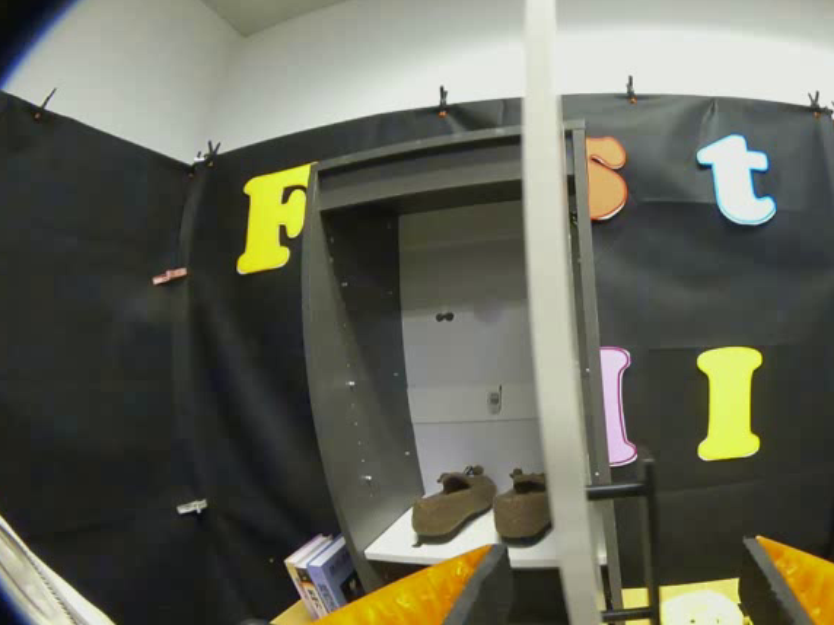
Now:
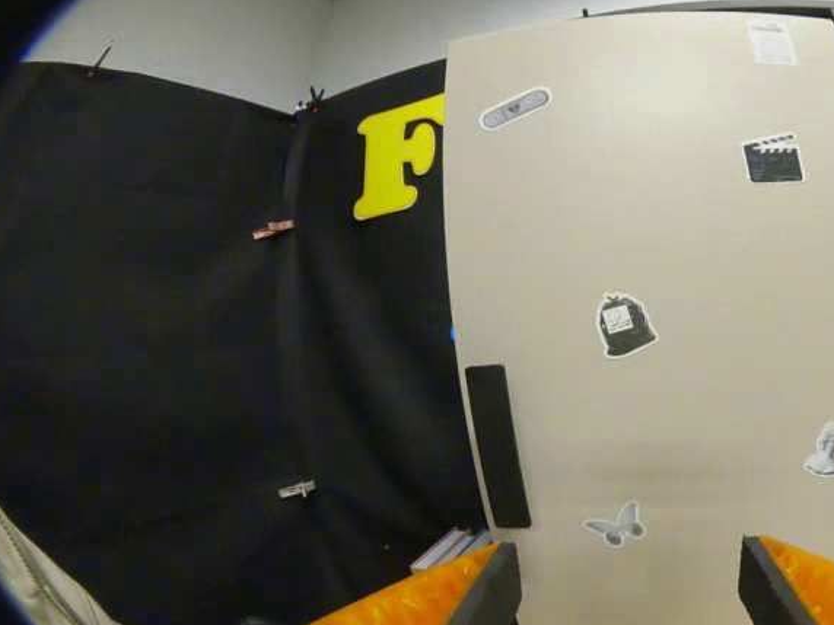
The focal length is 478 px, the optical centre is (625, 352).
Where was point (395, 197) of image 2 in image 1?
[271, 256]
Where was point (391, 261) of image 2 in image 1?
[266, 310]
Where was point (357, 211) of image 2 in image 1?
[240, 266]
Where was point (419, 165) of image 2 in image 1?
[291, 228]
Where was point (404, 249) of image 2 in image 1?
[276, 300]
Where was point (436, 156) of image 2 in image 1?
[306, 221]
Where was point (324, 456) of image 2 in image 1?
[213, 478]
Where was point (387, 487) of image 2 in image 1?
[264, 506]
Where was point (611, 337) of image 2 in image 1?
moved
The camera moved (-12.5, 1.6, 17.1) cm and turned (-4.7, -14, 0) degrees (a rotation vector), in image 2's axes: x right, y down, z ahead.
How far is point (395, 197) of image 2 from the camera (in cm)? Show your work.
In image 1: (271, 256)
Lens distortion: too large to triangulate
Depth by eye ≈ 80.2 cm
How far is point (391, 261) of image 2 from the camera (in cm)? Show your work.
In image 1: (266, 310)
Lens distortion: too large to triangulate
Depth by eye ≈ 82.2 cm
